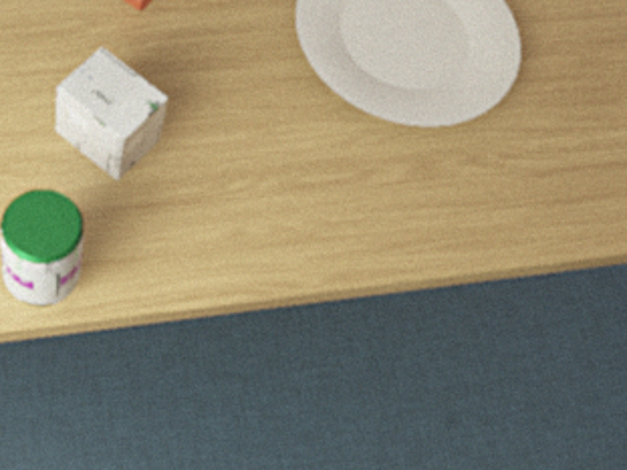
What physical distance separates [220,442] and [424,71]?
70.8 centimetres

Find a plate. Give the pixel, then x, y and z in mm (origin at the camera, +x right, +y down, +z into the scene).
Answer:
(408,33), at (107, -230, 1214)

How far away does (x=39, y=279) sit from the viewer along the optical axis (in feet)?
3.01

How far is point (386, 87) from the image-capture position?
117.1cm

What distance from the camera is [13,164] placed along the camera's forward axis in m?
1.04

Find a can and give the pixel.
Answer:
(41, 247)

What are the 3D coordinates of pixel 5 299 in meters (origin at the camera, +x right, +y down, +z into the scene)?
(-0.292, 0.063, 0.976)

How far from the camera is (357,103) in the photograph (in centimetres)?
114.3

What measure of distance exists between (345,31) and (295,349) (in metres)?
0.67

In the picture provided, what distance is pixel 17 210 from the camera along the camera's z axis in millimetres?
898

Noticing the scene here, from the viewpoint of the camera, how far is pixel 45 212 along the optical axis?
904 millimetres

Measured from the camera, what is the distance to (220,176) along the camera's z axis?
1085 mm

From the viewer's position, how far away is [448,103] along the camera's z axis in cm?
117.4

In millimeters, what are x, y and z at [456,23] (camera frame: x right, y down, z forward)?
(164, -245, 1235)
